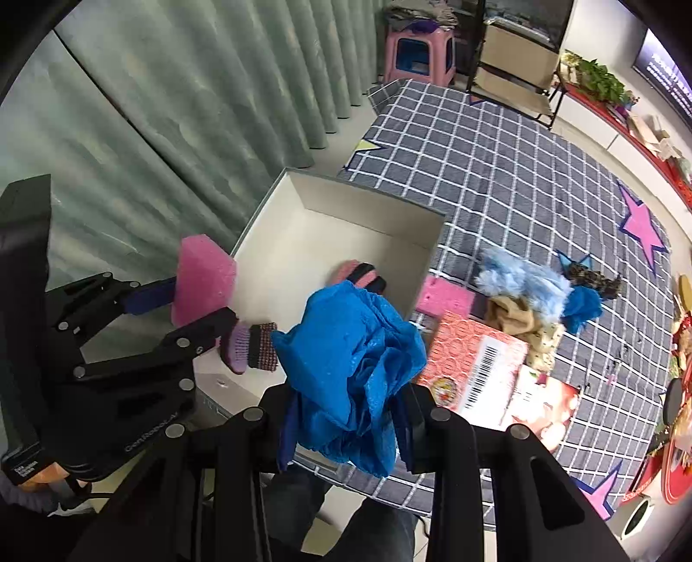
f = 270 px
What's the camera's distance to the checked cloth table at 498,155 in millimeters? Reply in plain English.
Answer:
The picture puts the checked cloth table at 498,155 at a depth of 379 mm.
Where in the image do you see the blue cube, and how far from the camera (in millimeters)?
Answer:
I can't tell, because I don't see any blue cube.
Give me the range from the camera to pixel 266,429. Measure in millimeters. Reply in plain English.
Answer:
The distance from the camera to pixel 266,429 is 74 mm.
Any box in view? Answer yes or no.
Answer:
yes
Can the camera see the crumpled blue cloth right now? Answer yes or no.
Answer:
yes
